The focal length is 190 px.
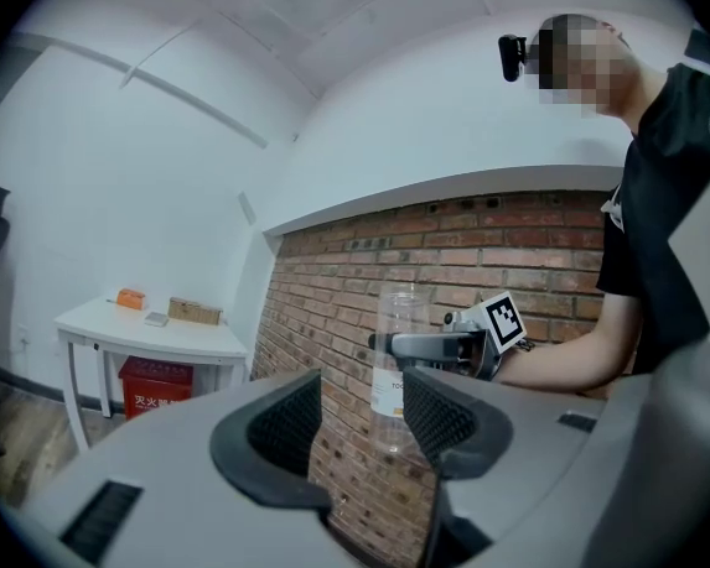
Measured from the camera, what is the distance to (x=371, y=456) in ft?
1.573

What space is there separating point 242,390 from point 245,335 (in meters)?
1.279

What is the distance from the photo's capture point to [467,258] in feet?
1.505

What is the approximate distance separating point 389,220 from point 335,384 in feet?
2.118

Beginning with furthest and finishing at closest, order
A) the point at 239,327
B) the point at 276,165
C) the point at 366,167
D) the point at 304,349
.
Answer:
the point at 276,165 > the point at 239,327 > the point at 304,349 > the point at 366,167

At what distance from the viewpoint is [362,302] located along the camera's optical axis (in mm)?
663

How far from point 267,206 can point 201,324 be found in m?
0.857

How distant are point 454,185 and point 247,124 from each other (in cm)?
152.3

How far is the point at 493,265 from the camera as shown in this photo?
0.410 metres

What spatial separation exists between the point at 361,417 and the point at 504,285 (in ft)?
1.926

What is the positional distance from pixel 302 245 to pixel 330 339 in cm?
57.1

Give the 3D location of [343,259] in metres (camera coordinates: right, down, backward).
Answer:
(-0.047, -0.104, -0.779)

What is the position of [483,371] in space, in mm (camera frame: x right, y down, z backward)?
(144, 100, -173)

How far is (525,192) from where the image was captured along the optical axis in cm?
37.4

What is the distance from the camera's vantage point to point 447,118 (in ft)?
1.455

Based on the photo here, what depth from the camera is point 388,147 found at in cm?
57.8

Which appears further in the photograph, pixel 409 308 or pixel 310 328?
pixel 310 328

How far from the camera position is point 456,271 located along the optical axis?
0.472 meters

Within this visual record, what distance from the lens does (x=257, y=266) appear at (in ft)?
3.788

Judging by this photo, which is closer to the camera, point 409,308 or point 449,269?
point 409,308

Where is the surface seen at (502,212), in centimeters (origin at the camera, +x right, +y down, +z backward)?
(40.6, -20.0, -41.4)

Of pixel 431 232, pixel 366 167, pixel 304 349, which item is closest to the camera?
pixel 431 232

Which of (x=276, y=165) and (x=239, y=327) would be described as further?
(x=276, y=165)
